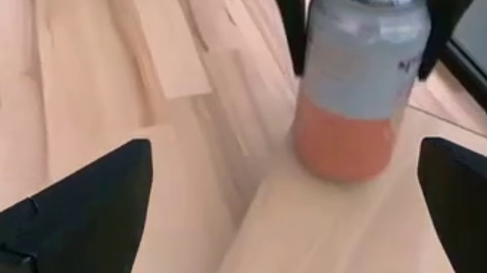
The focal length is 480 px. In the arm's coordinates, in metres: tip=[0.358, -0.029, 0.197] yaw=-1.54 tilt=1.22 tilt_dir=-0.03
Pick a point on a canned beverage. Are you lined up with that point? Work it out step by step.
Canned beverage: pixel (359, 71)
Where the gripper would land if it went straight down: below the picture
Error right in the picture ≈ 0.059 m
Error up in the picture ≈ 0.117 m
Picture right, in the arm's axes = (cos(yaw), sin(yaw)) = (cos(-1.54), sin(-1.54)) = (0.031, -1.000)
Picture up, in the arm's axes = (-sin(yaw), cos(yaw)) = (1.000, 0.031)
Move = error right × picture right + error up × picture up = 0.059 × (0.031, -1.000) + 0.117 × (1.000, 0.031) = (0.119, -0.055) m
Target = tip + move = (0.358, -0.029) + (0.119, -0.055) = (0.477, -0.084) m
Length of the move = √(0.119² + (-0.055)²) = 0.131 m
Lined up (within 0.02 m)? 0.131 ≥ 0.02, so no
